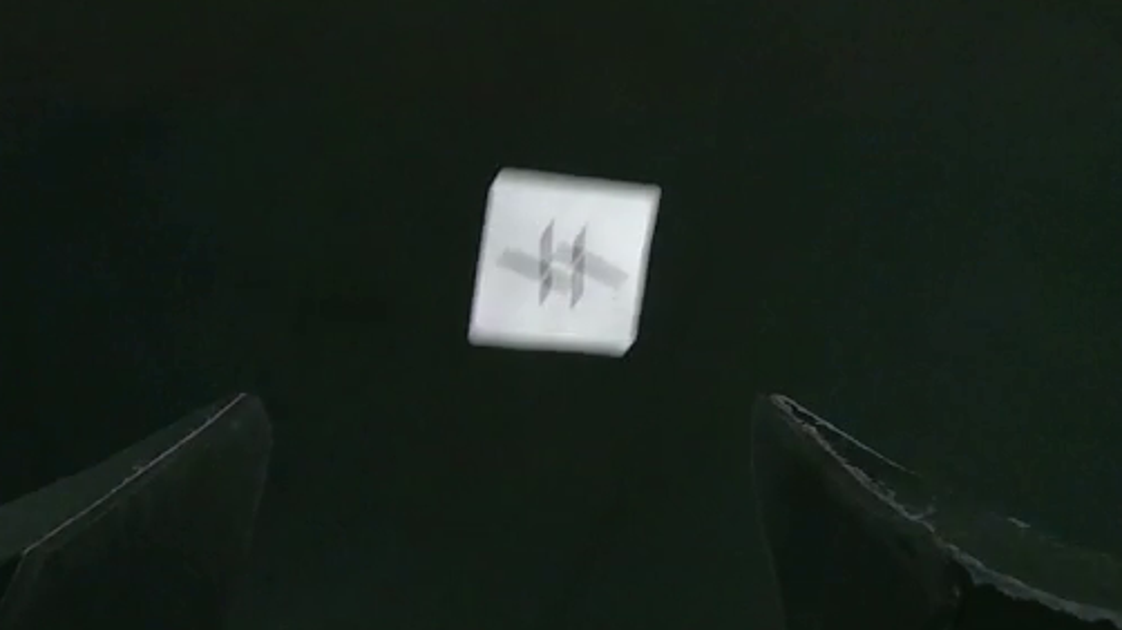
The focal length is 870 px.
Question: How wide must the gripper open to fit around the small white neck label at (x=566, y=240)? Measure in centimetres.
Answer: roughly 5.2 cm

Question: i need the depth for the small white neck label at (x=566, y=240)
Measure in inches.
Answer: 10.4 in or so.

